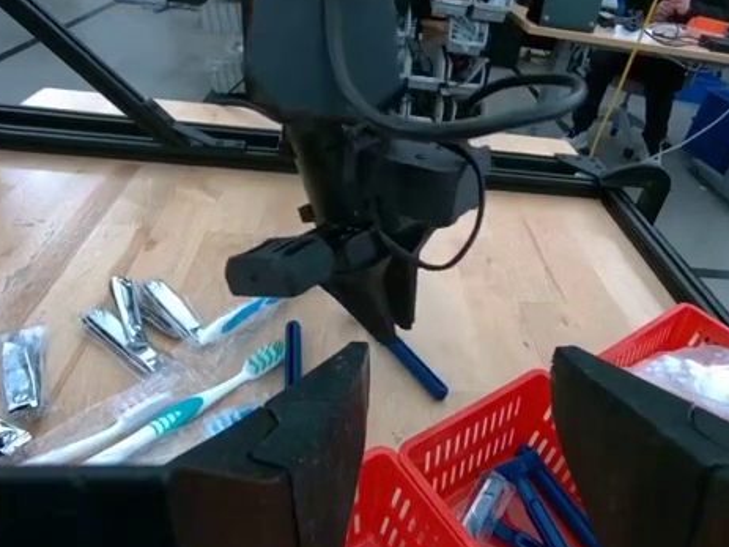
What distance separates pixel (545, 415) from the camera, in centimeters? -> From the lens, pixel (545, 415) is about 29.9 cm away.
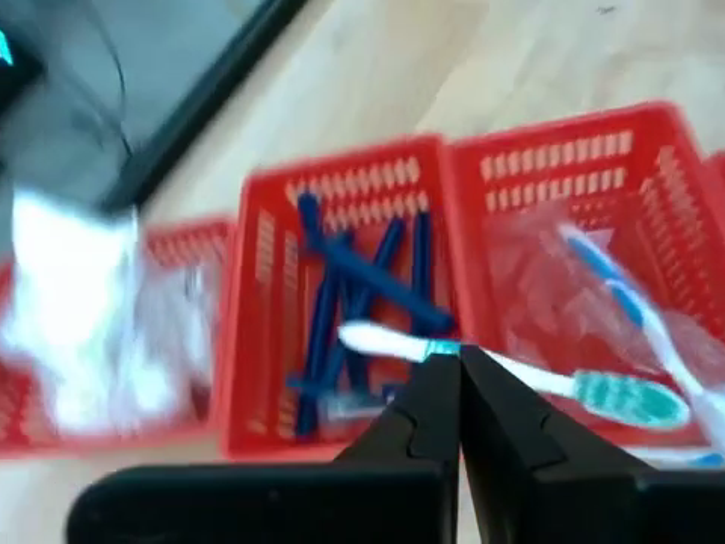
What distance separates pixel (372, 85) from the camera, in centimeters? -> From the lens, pixel (372, 85) is about 35.9 cm away.
